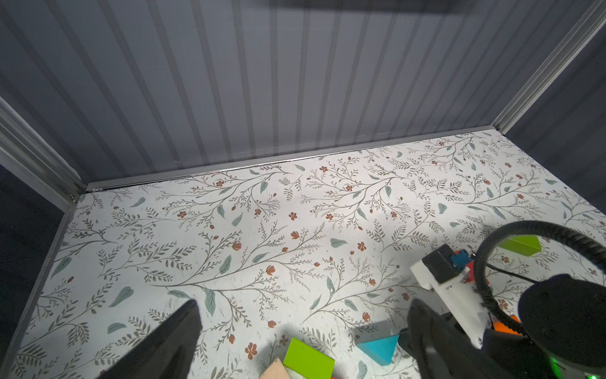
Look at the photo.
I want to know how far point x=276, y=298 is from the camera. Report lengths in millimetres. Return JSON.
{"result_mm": 328}
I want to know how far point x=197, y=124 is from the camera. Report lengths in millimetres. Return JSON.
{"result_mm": 433}
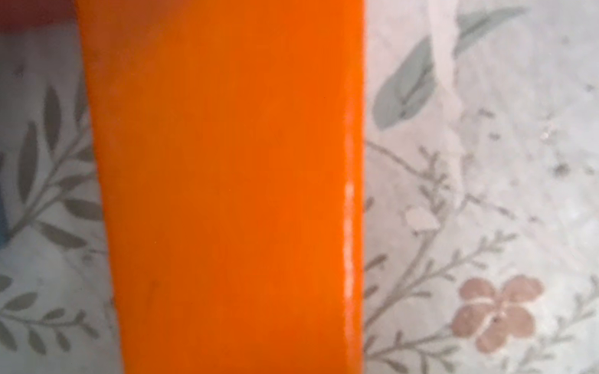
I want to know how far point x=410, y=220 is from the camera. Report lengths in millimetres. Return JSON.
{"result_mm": 82}
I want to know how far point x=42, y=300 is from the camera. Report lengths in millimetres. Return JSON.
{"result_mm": 89}
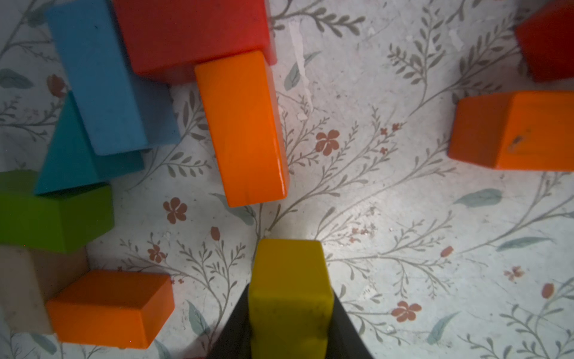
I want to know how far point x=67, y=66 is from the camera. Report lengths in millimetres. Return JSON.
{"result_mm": 85}
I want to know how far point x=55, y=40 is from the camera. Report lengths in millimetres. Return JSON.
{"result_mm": 84}
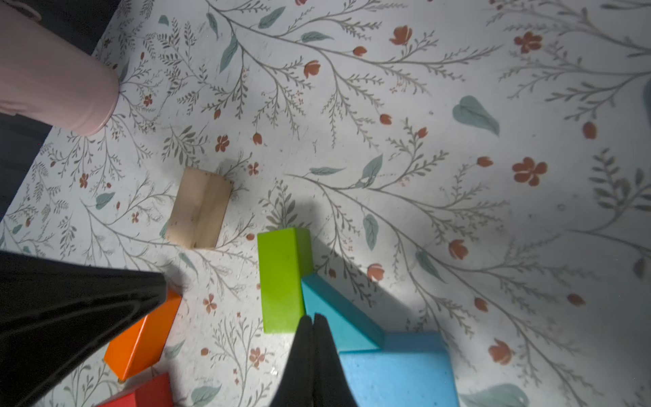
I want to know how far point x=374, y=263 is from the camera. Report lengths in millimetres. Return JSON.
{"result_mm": 159}
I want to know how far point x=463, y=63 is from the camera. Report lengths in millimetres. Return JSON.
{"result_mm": 162}
